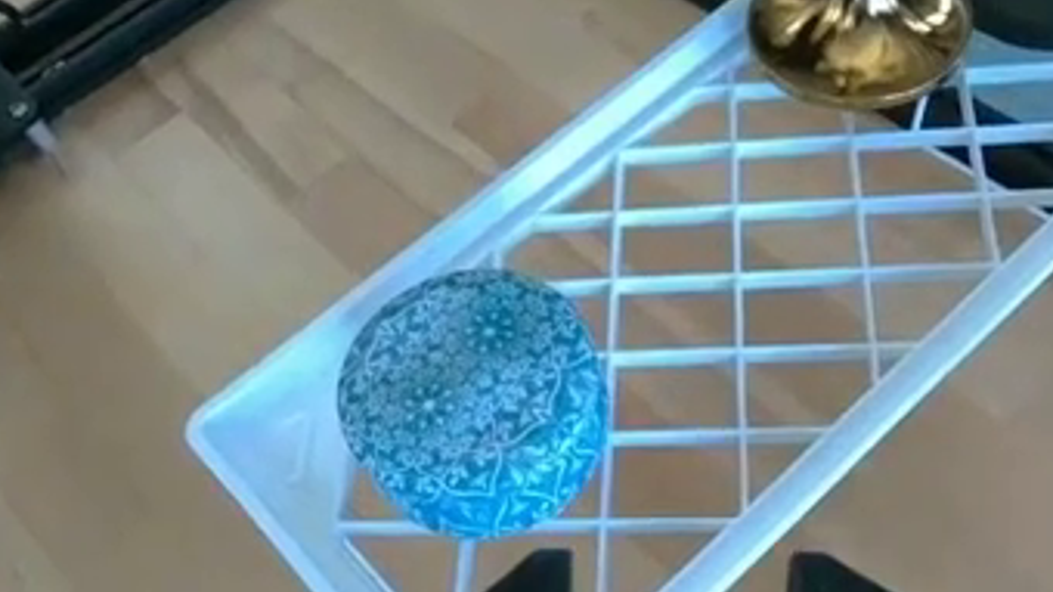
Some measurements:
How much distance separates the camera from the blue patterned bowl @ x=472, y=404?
22.8 centimetres, roughly.

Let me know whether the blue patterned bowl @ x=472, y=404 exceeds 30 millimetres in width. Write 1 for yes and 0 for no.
1

